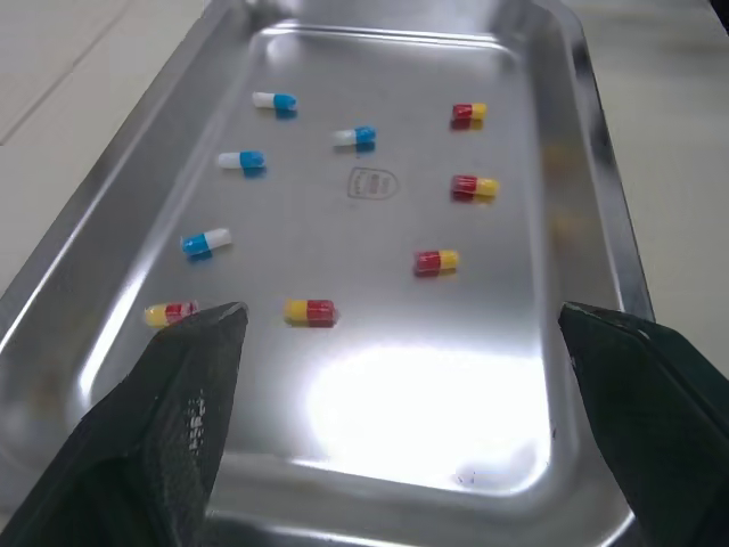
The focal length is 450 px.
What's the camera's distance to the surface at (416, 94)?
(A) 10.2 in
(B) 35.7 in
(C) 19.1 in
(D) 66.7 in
A
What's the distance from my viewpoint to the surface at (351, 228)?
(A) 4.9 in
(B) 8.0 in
B
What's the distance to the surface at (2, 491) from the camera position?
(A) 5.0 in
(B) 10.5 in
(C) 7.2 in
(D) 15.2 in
A
